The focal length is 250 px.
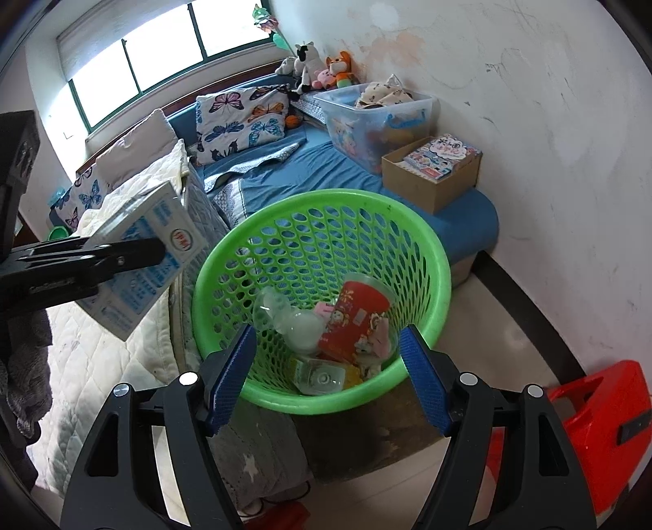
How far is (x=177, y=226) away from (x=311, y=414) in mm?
165

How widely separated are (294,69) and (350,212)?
1477 millimetres

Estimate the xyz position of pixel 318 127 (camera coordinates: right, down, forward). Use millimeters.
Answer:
(-54, -748, 1247)

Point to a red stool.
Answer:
(607, 432)

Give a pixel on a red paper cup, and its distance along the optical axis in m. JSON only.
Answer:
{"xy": [355, 322], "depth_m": 0.324}

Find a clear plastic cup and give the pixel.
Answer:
(285,322)

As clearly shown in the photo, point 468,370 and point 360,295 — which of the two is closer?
point 360,295

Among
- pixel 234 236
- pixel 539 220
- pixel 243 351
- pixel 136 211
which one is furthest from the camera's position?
pixel 539 220

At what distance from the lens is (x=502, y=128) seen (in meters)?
0.503

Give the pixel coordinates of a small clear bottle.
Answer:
(322, 377)

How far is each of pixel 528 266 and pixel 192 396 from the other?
0.880 m

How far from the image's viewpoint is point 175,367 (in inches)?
6.42

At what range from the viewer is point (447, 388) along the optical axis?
0.069 m

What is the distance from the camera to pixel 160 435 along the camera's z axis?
0.405 feet

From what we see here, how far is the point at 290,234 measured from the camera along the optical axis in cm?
36.1

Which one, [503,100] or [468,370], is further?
[468,370]

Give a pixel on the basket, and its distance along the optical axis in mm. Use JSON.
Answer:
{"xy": [408, 228], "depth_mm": 277}

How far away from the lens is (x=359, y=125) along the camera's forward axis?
0.727 m

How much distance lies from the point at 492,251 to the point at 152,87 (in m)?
2.809

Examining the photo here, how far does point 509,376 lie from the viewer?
2.053 feet

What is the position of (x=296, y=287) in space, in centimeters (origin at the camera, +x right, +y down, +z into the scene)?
(-5.3, 4.0, 41.9)

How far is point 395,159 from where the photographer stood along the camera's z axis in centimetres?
72.3
